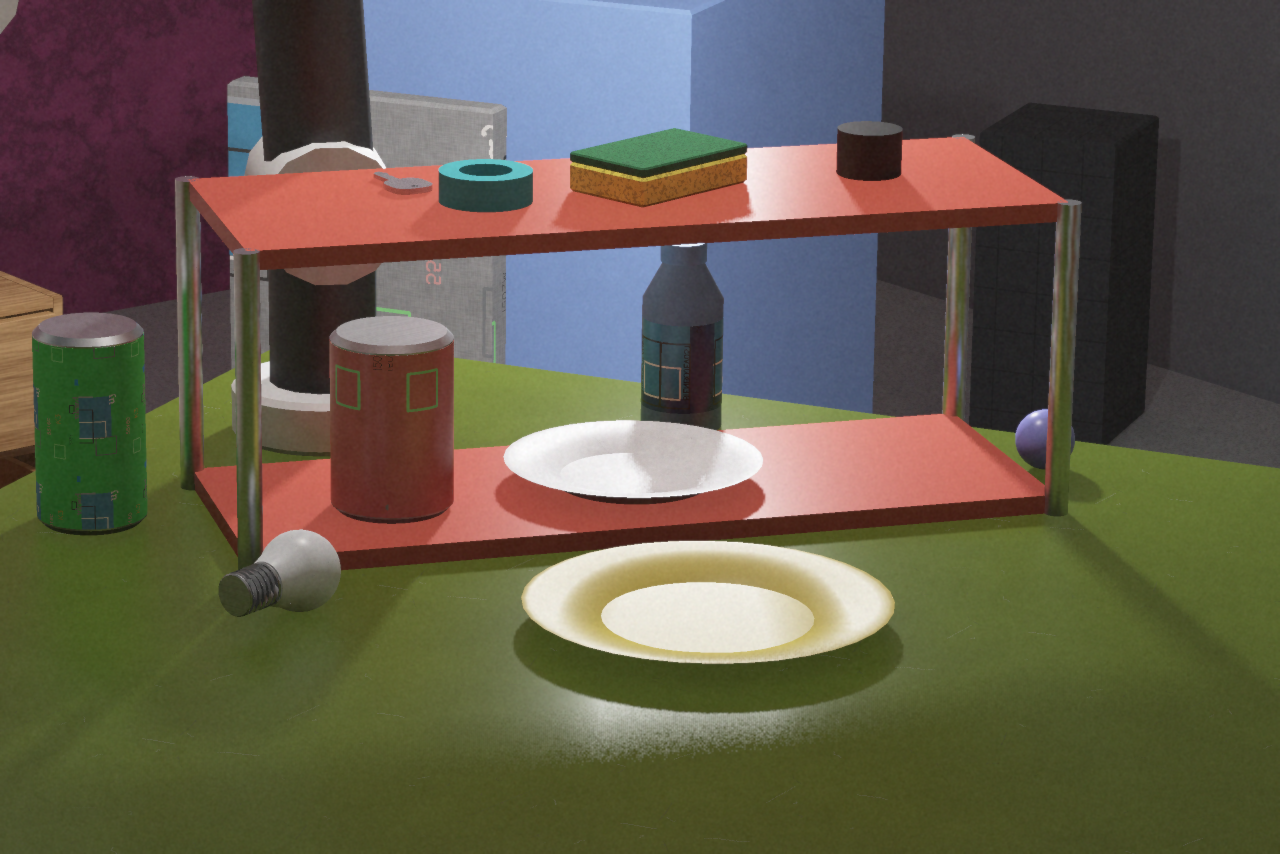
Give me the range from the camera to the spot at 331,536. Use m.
2.52 metres.
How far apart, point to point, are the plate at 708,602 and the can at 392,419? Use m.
0.23 metres.
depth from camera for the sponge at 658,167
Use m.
2.54 metres.
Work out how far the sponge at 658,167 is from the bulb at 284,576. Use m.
0.35 metres.
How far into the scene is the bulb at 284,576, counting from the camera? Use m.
2.40 metres.
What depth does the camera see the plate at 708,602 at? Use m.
2.44 metres.
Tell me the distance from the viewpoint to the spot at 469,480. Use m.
2.63 metres.
